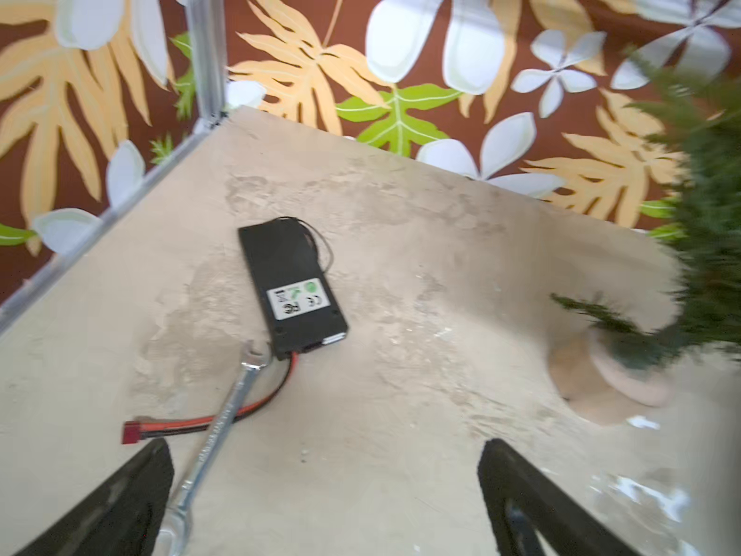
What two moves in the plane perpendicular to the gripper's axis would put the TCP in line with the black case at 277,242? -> left 51mm, then down 27mm
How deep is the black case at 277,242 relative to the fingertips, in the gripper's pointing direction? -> 245mm
